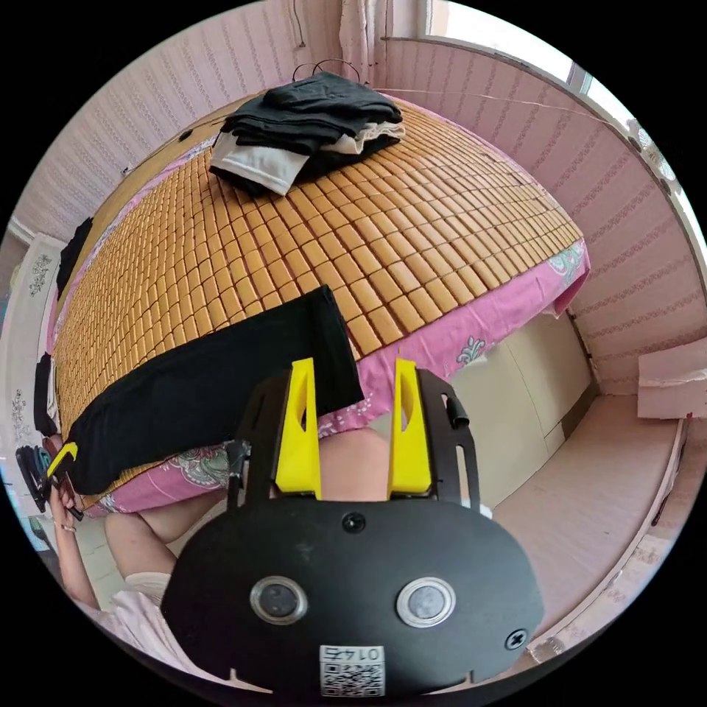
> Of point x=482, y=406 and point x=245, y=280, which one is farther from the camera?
Comparing how far point x=245, y=280 and point x=482, y=406 are from the camera, the farther is point x=482, y=406.
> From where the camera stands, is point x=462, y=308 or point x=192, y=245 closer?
Of point x=462, y=308 and point x=192, y=245, the shallower in depth is point x=462, y=308.
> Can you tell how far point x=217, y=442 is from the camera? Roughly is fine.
Point x=217, y=442 appears at a camera distance of 21 cm.
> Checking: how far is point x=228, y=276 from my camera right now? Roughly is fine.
From the lens, point x=228, y=276 is about 23 cm away.
